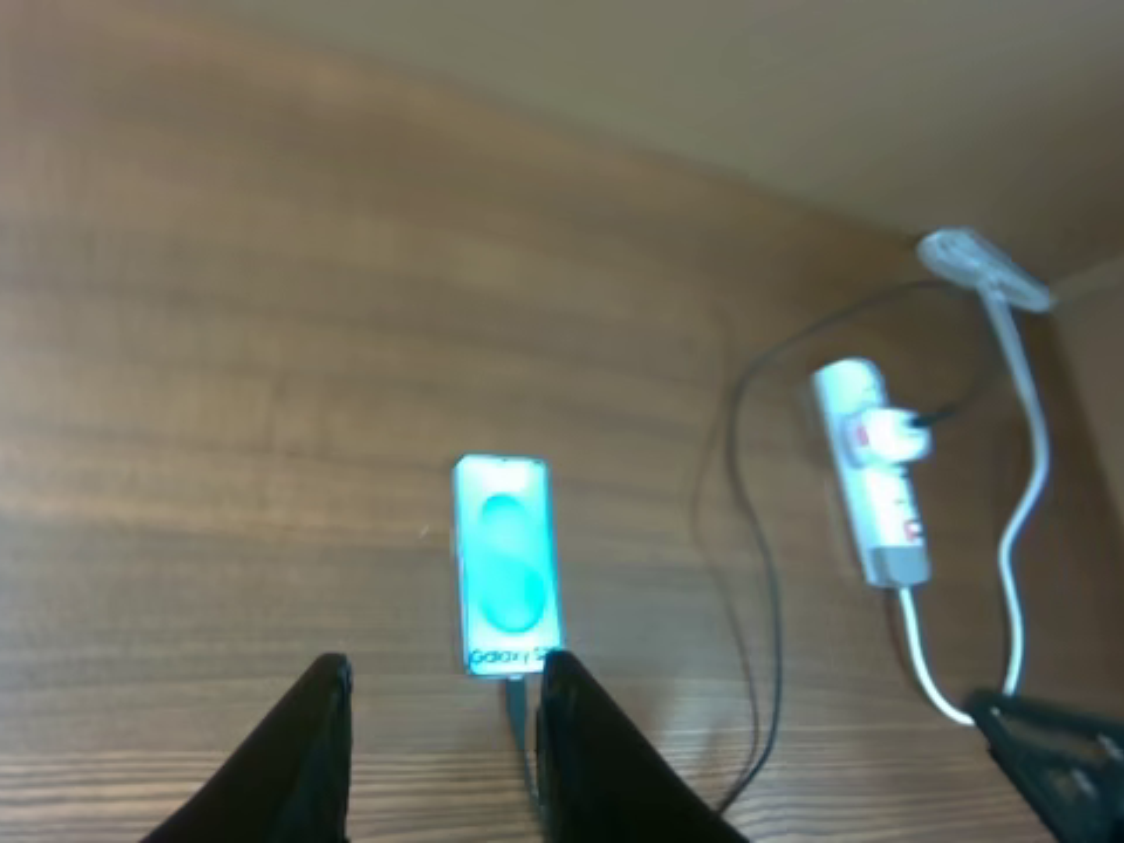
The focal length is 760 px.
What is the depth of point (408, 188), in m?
0.58
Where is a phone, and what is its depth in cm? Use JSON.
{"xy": [504, 511], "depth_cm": 51.7}
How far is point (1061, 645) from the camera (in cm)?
72.7
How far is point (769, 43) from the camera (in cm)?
59.5
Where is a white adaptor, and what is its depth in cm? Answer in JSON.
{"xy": [874, 434], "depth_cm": 63.8}
